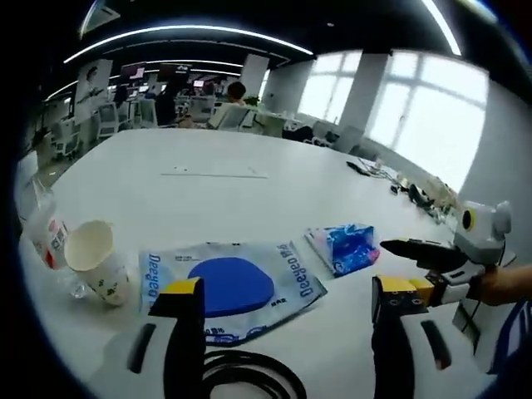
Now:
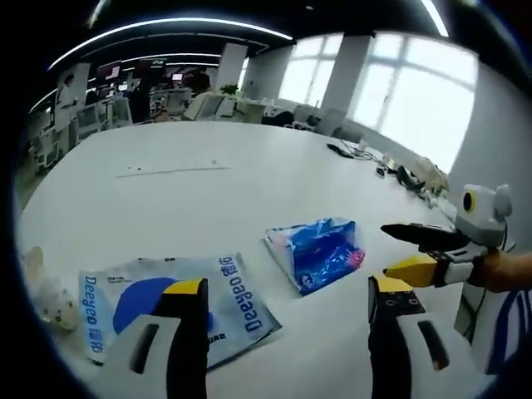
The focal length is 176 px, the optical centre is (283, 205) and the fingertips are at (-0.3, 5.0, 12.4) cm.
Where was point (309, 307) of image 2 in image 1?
[341, 285]
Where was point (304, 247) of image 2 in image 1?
[339, 240]
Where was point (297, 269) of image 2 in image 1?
[334, 257]
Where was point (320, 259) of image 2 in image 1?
[347, 253]
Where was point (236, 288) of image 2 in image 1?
[293, 265]
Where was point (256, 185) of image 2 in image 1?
[292, 194]
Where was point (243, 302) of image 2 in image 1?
[299, 275]
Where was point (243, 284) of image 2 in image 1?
[299, 263]
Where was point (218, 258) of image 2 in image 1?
[275, 245]
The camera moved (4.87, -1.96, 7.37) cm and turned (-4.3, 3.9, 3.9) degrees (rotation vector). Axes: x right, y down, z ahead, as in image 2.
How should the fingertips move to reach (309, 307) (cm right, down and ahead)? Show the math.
Match in image 1: (341, 285)
Lens distortion: noticeable, but triangulation still works here
Corrected for the turn = (341, 285) rotated by (4.3, -3.9, -3.9) degrees = (331, 265)
Shift in y = 265 - 307 = -42 px
Pixels from centre = 265 - 205 = 60 px
Depth = (focal length * move down - pixels from centre * move ahead) / shift = (176 * (-1.96) - 60 * 7.37) / (-42) = (-344.96 - 442.2) / (-42) = -787.16 / (-42) = 18.7 cm
Right of the camera ≈ 3.2 cm
Down from the camera ≈ 12.3 cm
From the fingertips = (right, down, depth) - fingertips = (3.2, 12.3, 18.7) - (-0.3, 5.0, 12.4) = (3.5, 7.3, 6.3) cm
Is that point where the fingertips would close? no
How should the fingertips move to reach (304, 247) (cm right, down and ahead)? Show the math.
Match in image 1: (339, 240)
Lens distortion: small
Corrected for the turn = (339, 240) rotated by (4.3, -3.9, -3.9) degrees = (327, 223)
Shift in y = 223 - 247 = -24 px
Pixels from centre = 223 - 205 = 18 px
Depth = (focal length * move down - pixels from centre * move ahead) / shift = (176 * (-1.96) - 18 * 7.37) / (-24) = (-344.96 - 132.66) / (-24) = -477.62 / (-24) = 19.9 cm
Right of the camera = (x - centre x) * depth / focal length = (304 - 283) * 19.9 / 176 = 2.4 cm
Down from the camera = (y - centre y) * depth / focal length = (247 - 205) * 19.9 / 176 = 4.7 cm
From the fingertips = (right, down, depth) - fingertips = (2.4, 4.7, 19.9) - (-0.3, 5.0, 12.4) = (2.7, -0.3, 7.5) cm
Is that point where the fingertips would close? no
